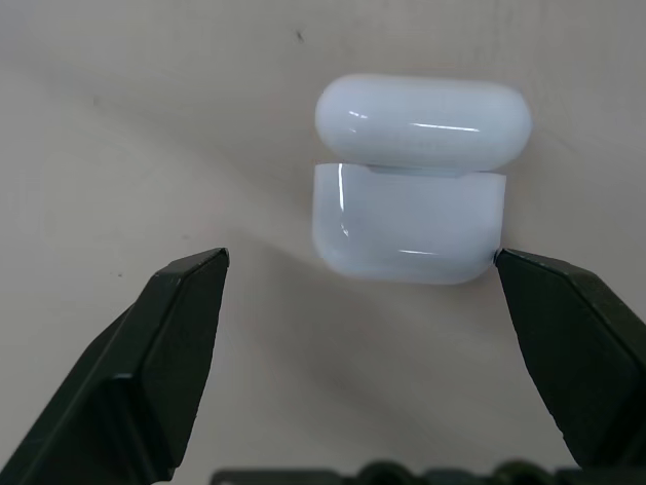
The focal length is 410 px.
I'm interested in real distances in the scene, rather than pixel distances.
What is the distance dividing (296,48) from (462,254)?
7.1 centimetres

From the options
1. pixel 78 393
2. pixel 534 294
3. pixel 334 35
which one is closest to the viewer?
pixel 78 393

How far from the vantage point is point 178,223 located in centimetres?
11.7

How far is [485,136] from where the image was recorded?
8.6 centimetres

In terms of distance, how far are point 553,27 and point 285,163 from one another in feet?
0.264

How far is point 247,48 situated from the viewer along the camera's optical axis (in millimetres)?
114

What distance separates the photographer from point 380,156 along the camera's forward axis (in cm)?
9.1

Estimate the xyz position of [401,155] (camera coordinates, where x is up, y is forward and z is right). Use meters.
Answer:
(0.019, 0.090, 0.017)

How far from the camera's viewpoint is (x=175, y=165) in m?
0.117

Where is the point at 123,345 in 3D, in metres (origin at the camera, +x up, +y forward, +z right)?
(-0.016, 0.061, -0.030)

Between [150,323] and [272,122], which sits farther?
[272,122]

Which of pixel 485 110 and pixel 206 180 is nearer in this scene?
pixel 485 110

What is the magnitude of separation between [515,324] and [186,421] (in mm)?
70

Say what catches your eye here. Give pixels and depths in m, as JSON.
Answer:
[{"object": "white case", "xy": [408, 224], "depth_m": 0.094}]

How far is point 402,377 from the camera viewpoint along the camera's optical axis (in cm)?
10.5

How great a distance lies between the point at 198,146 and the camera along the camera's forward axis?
116 millimetres

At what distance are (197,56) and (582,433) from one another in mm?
127

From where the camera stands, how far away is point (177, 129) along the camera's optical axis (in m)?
0.117
